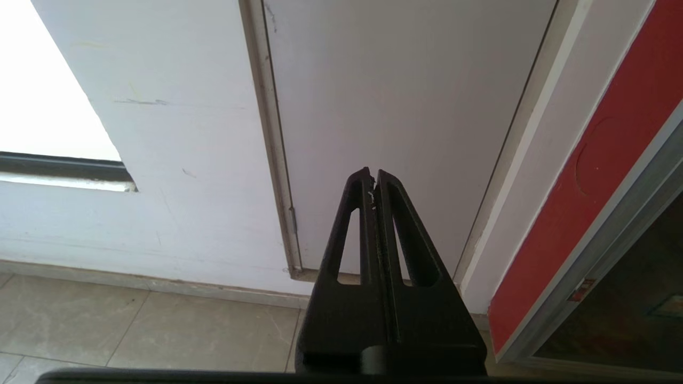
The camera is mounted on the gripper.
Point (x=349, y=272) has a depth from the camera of 45.4 inches.
